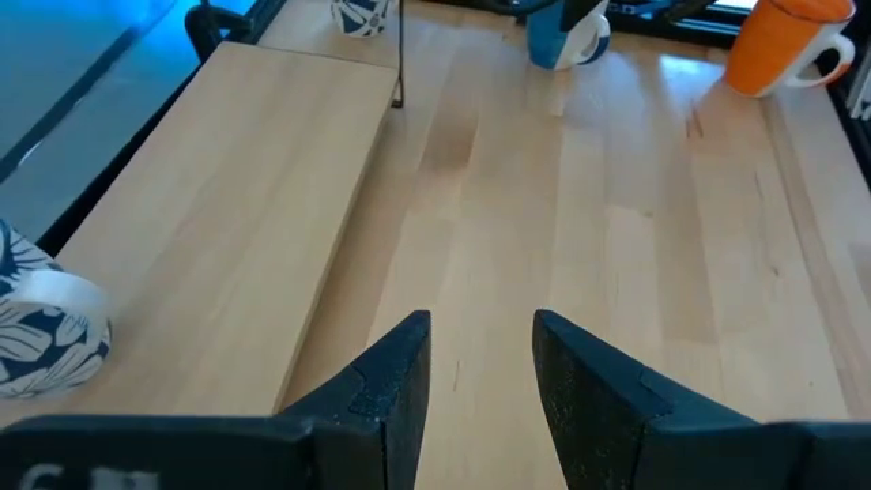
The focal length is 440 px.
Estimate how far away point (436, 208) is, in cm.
42.3
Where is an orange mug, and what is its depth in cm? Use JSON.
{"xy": [787, 49], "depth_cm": 47.9}
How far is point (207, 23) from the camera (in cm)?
50.0
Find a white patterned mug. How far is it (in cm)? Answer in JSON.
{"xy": [40, 327], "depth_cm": 22.6}
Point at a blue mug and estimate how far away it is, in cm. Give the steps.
Location: (565, 33)
Edge pixels: (527, 35), (609, 35)
Apparent size = 609 - 527 = 82 px
Real size ≈ 9.4 cm
Distance = focal length × real size / apparent size = 440 × 9.4 / 82 = 50.4 cm
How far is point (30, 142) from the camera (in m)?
1.522
